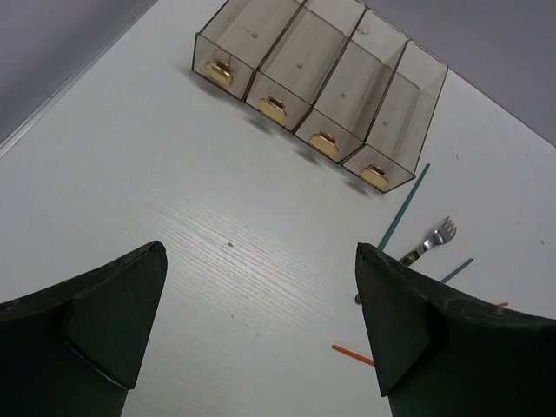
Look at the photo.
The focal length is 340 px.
The surface at x=246, y=210 has a depth from the camera of 16 inches.
The photo places the surface at x=396, y=137 at a depth of 21 inches.
Between the surface at x=525, y=321 and the surface at x=145, y=112, the nearer to the camera turns out to be the surface at x=525, y=321.
Along the camera's viewing axis, the surface at x=369, y=77 is 21 inches out.
From where the picture was taken, the surface at x=267, y=367 is about 15 inches away.
From the lens, the surface at x=99, y=249 is about 14 inches away.
